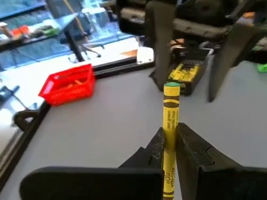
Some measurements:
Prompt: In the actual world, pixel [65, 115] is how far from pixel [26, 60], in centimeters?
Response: 352.3 cm.

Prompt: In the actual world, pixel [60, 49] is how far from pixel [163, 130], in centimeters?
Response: 360.8 cm.

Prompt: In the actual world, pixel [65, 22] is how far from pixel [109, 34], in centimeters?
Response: 114.0 cm.

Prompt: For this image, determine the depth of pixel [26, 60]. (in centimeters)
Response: 344.1 cm.

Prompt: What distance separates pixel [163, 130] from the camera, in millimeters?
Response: 92 mm.

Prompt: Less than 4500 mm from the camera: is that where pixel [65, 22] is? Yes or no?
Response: Yes.

